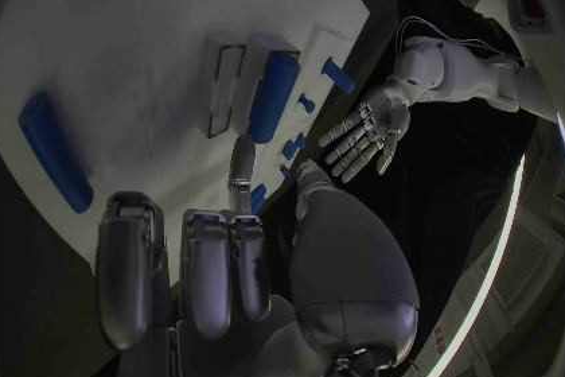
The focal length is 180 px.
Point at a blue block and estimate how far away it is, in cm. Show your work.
Location: (273, 92)
Endpoints: (255, 91), (286, 102)
Size in the image = √((286 - 255)² + (102 - 91)²) = 33 px
Real size ≈ 2.2 cm
Depth = focal length × real size / size in the image = 180 × 2.2 / 33 = 12.0 cm
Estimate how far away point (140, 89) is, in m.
0.070
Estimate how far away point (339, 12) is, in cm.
15.7
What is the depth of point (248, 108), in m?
0.129
